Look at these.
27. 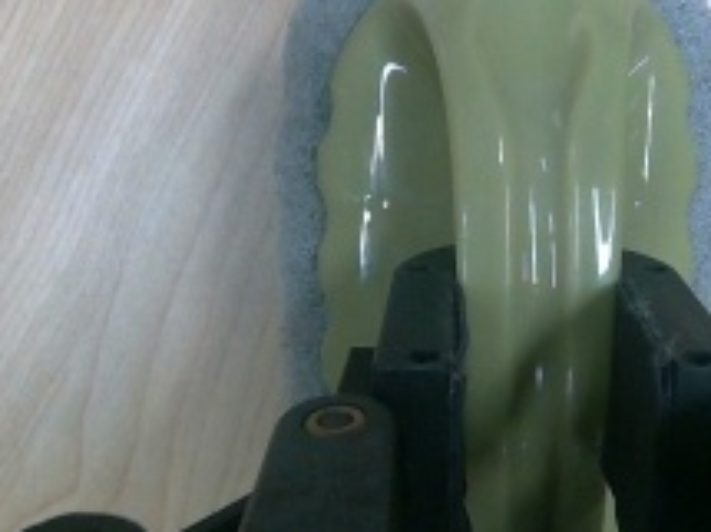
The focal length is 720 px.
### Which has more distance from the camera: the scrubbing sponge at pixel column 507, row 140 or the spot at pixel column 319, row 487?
scrubbing sponge at pixel column 507, row 140

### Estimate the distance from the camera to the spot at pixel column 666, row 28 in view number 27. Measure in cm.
10.9

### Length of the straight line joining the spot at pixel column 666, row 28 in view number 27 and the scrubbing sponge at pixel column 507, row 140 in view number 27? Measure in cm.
4.0

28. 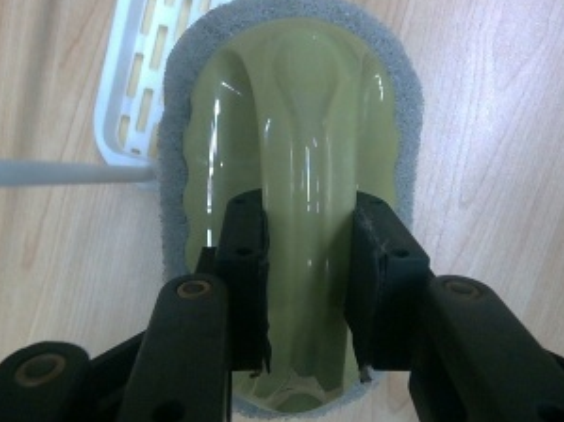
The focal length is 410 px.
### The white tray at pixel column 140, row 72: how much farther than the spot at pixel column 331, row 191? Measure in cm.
11.1

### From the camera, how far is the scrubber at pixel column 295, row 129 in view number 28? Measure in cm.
9.3

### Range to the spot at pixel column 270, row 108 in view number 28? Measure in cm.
9.4

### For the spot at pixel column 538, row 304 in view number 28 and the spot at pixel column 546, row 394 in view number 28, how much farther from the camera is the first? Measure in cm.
16.1

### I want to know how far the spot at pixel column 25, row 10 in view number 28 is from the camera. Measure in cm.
21.5

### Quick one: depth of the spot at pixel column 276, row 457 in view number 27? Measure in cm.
6.9

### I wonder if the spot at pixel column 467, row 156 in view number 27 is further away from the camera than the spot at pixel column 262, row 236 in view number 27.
no

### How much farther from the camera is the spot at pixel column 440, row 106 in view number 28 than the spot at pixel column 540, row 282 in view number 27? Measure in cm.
11.7

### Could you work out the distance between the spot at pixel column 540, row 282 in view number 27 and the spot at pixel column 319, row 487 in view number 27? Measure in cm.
4.1

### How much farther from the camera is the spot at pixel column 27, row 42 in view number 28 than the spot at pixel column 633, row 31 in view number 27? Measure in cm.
11.3

